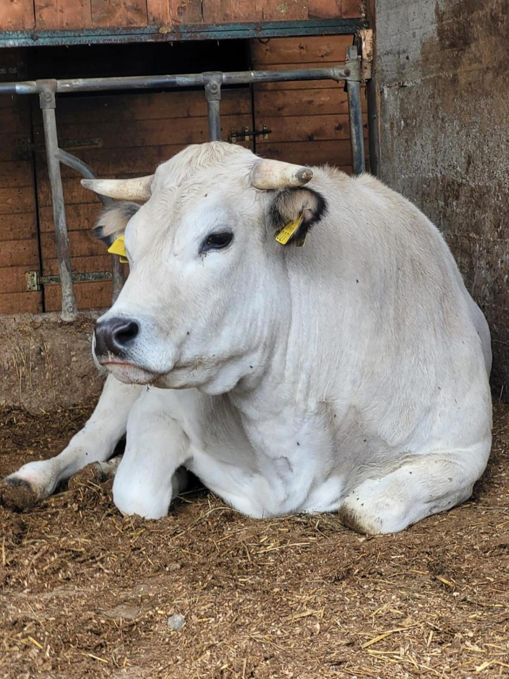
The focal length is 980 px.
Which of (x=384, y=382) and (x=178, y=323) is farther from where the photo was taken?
(x=384, y=382)

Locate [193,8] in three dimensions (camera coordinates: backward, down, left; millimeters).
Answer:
(-6859, -2304, 427)

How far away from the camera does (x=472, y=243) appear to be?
613 cm

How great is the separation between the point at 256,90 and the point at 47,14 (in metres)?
3.60

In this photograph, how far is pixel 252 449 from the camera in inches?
176

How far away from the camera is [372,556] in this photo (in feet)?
12.5

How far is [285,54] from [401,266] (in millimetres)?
5829

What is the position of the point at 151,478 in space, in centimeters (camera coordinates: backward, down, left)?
(-455, 64, 48)

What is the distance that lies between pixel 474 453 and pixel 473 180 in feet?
7.01

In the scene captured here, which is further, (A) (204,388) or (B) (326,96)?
(B) (326,96)

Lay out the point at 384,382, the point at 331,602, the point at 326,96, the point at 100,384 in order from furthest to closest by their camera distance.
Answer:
the point at 326,96
the point at 100,384
the point at 384,382
the point at 331,602

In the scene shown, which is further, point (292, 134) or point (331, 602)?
point (292, 134)

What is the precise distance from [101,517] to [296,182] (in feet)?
6.06

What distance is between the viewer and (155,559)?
158 inches

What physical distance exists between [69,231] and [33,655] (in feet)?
24.4

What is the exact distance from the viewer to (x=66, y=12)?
6801 millimetres

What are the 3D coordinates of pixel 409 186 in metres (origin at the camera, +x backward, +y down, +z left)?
(-6.79, -1.06, -1.07)

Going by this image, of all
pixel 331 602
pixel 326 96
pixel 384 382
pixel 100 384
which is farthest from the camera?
pixel 326 96

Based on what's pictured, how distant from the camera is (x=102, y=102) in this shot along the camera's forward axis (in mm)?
9984

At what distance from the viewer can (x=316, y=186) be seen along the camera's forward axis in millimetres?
4523

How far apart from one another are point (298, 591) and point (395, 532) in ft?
2.34

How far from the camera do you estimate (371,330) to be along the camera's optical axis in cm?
440

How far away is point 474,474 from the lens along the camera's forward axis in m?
4.43
